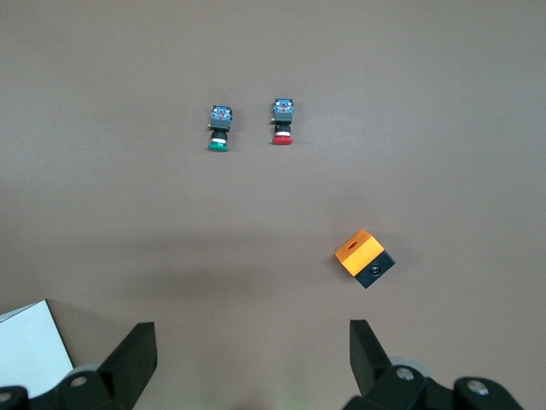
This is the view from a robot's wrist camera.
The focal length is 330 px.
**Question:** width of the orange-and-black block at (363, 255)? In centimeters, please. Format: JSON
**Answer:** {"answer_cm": 8.9}

